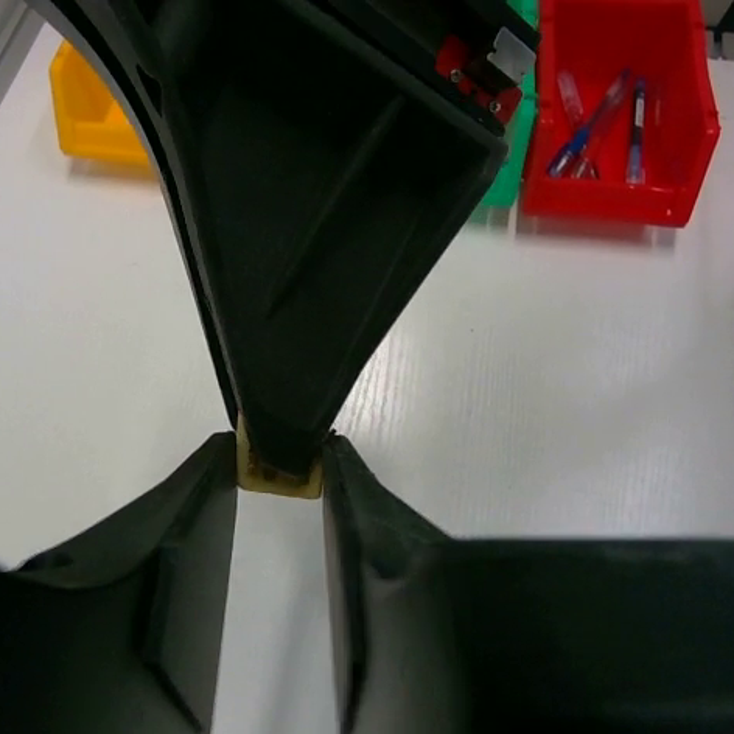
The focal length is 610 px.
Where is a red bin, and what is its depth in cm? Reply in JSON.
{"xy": [593, 38], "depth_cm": 49.9}
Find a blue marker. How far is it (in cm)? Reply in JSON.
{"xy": [633, 170], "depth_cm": 49.3}
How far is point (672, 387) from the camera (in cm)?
42.9
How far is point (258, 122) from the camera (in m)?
0.115
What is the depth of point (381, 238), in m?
0.125
